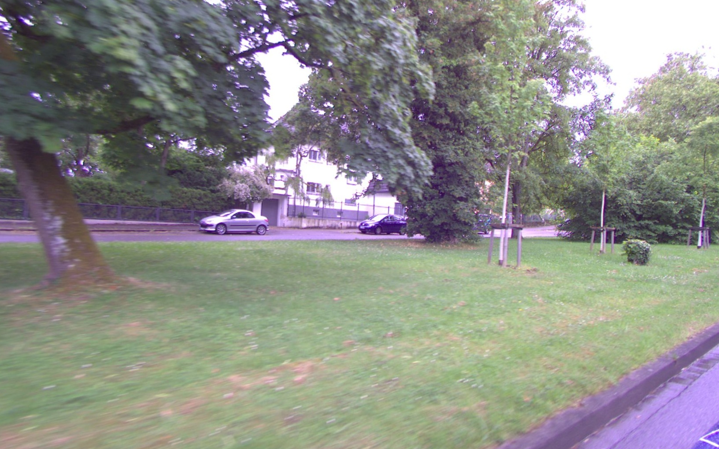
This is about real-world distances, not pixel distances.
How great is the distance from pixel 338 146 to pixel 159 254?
6046 millimetres

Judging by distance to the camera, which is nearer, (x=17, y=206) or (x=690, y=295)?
(x=690, y=295)

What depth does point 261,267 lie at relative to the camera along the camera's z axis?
9.69 m

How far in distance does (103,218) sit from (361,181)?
2232 centimetres

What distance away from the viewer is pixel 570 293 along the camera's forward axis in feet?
25.3

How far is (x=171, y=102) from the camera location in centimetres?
469

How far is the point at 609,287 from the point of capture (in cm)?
855

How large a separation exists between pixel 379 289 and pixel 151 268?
14.7 feet

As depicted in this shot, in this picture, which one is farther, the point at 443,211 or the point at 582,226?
the point at 582,226

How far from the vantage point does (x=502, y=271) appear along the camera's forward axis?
9952mm

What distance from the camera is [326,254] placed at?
41.3 ft

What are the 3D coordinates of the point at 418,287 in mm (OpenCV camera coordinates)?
(1002, 1034, 7470)

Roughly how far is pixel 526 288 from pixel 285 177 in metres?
25.8

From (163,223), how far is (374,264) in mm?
19683

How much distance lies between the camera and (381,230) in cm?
3224

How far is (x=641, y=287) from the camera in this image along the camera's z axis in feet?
28.5

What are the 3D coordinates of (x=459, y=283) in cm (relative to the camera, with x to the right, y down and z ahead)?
(188, 107, 827)

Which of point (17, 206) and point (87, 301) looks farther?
point (17, 206)

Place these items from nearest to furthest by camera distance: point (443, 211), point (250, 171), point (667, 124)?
point (443, 211) → point (250, 171) → point (667, 124)

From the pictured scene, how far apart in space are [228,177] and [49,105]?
2820 cm

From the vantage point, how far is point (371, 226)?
31679 mm

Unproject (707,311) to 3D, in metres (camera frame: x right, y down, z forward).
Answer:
(5.23, 1.26, 6.60)

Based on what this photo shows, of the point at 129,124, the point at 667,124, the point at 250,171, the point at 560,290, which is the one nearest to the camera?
the point at 129,124
